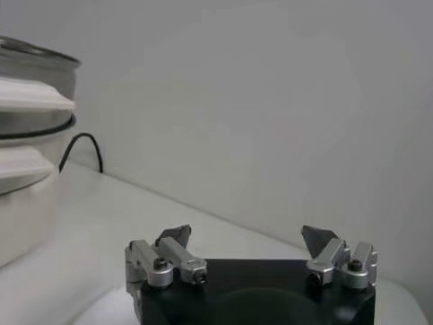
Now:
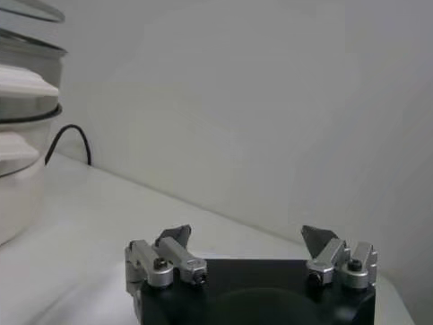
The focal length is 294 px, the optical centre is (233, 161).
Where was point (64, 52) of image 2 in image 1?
[78, 63]
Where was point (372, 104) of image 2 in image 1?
[389, 110]
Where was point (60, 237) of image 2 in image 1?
[74, 249]
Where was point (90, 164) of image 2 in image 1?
[101, 172]
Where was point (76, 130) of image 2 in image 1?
[88, 138]
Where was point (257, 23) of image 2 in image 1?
[270, 29]
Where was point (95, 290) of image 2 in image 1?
[112, 307]
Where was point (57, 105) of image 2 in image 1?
[71, 115]
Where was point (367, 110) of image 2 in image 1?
[384, 116]
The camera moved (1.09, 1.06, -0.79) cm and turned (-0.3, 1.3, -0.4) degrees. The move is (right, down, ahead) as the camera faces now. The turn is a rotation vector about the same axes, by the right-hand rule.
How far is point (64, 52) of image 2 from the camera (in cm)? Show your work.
In image 1: (78, 63)
Lens distortion: small
With the camera's turn undone = (78, 63) rotated by (0.3, -1.3, 0.4) degrees = (70, 59)
Shift in y = 59 - 52 = 7 px, too small to triangulate
Estimated depth ≈ 32.7 cm
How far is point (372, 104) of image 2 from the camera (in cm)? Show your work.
In image 1: (389, 110)
Lens distortion: small
With the camera's turn undone = (389, 110) rotated by (0.3, -1.3, 0.4) degrees = (381, 110)
Shift in x = 381 - 372 = 9 px, too small to triangulate
Estimated depth ≈ 46.4 cm
